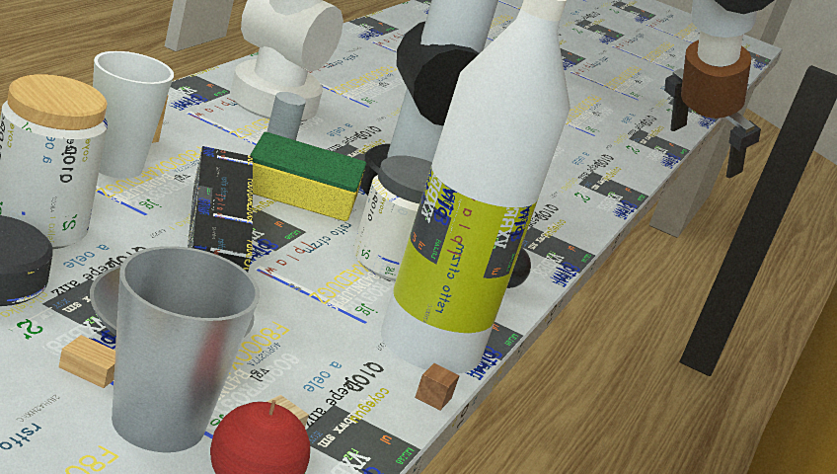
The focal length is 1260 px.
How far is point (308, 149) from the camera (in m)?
1.249
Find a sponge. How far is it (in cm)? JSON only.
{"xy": [306, 176], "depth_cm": 120.0}
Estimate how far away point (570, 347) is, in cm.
274.9
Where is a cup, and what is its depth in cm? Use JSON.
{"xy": [129, 108], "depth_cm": 112.8}
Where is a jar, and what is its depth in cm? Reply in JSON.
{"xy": [51, 154], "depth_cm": 97.6}
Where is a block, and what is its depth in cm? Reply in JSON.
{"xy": [436, 386], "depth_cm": 96.7}
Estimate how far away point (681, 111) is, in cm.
137.0
